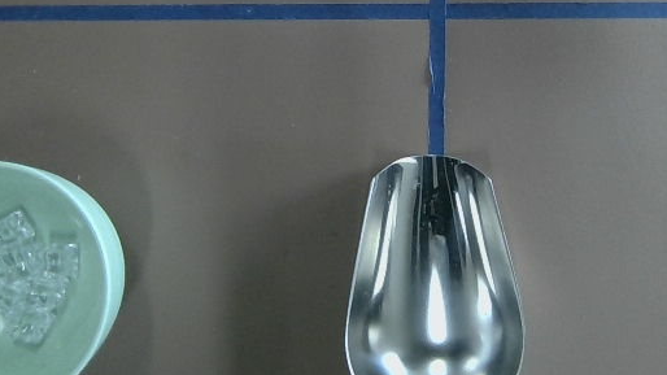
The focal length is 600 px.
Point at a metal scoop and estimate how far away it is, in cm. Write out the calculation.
Position in the image: (434, 315)
Edge pixels: (352, 287), (517, 287)
Span in pixels = 517 - 352 = 165 px
Physical span ≈ 9.6 cm
Distance = focal length · physical span / span in pixels = 600 · 9.6 / 165 = 34.9 cm
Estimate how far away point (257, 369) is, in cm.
37.1
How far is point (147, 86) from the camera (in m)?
0.381
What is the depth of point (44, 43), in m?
0.385
